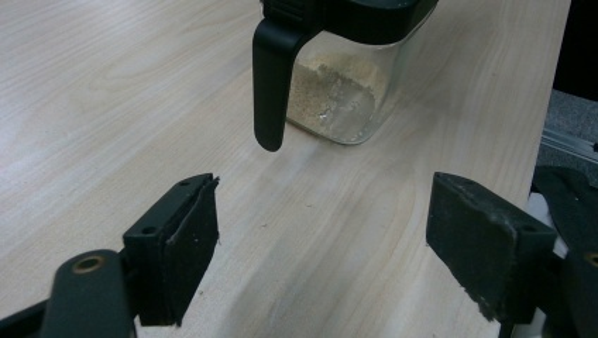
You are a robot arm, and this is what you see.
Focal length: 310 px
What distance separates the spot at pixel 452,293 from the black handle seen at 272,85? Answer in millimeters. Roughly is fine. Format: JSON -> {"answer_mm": 118}
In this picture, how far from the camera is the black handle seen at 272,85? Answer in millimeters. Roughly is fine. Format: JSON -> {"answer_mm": 123}
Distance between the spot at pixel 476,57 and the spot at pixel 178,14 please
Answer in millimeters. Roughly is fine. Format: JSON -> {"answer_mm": 247}
